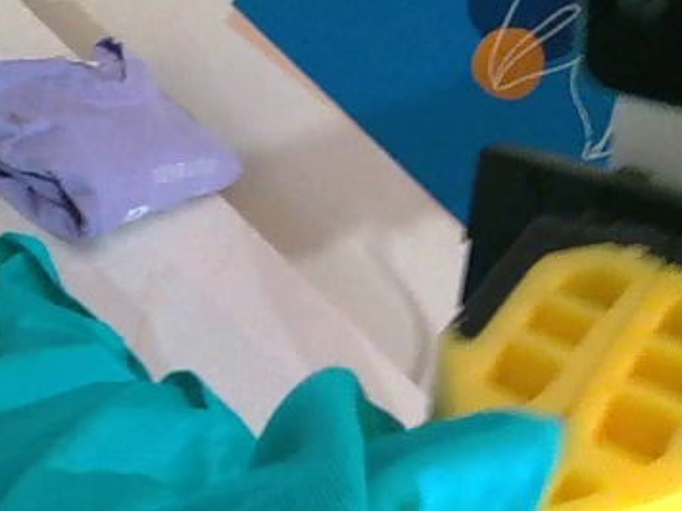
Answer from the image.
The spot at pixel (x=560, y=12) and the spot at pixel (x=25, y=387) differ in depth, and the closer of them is the spot at pixel (x=25, y=387).
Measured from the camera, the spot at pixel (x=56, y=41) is 28.6 in away.
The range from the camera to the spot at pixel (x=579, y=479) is 4.1 in.
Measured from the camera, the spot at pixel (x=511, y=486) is 3.8 in away.
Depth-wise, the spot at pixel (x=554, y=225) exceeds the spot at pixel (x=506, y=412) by 1.6 in.
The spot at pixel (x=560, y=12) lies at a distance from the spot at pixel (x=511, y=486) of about 24.5 in.
